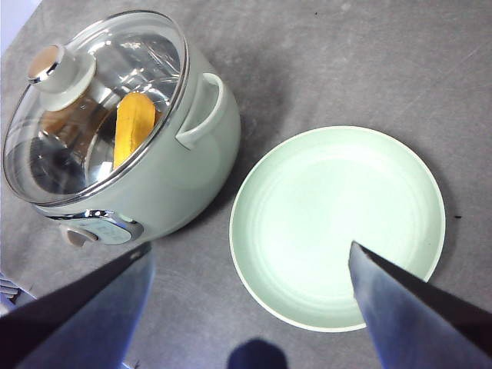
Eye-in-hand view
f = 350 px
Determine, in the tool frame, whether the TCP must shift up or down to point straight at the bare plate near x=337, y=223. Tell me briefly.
It's down in the gripper's frame.
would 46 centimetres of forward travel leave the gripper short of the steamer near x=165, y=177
No
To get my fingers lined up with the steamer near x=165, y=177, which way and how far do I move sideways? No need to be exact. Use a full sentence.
The left-right offset of the steamer near x=165, y=177 with respect to the end effector is 8 centimetres left.
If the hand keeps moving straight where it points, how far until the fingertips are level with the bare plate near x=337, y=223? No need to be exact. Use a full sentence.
For the fingertips to be even with the bare plate near x=337, y=223, the arm must advance 19 centimetres.
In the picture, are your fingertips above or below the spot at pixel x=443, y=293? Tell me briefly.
The fingertips appear above the spot at pixel x=443, y=293 in the picture.
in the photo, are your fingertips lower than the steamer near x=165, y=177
Yes.
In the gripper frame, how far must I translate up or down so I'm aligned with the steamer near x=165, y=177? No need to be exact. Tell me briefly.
You'd move 4 centimetres down.
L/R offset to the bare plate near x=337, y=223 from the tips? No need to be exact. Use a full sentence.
The arm's lateral step to align the jaws with the bare plate near x=337, y=223 is 8 centimetres right.
